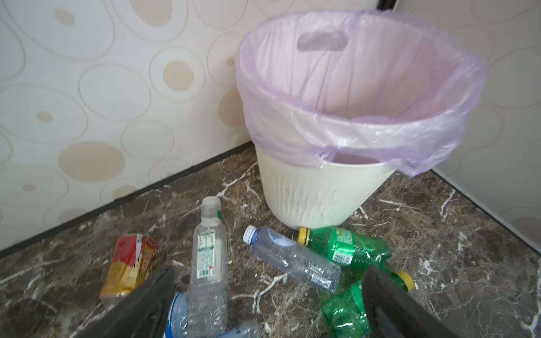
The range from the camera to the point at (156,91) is 14.8 in.
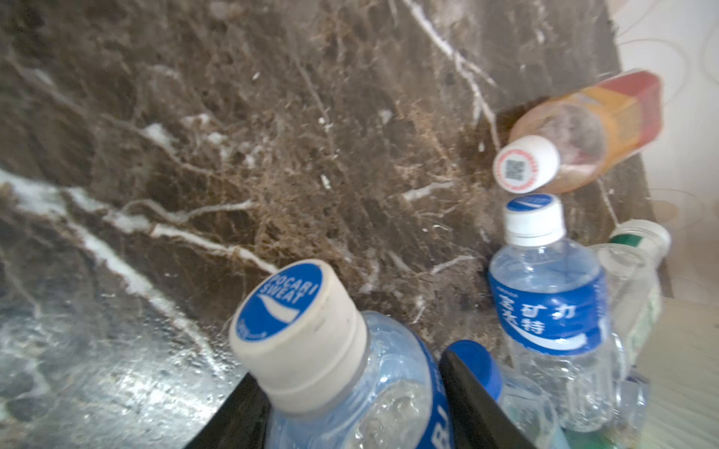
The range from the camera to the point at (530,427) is 5.7 in.
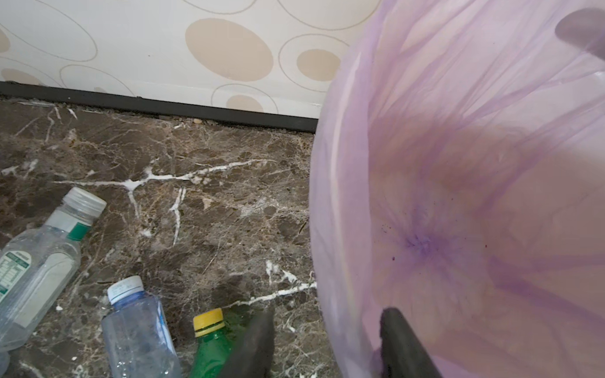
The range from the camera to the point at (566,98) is 7.9 in.
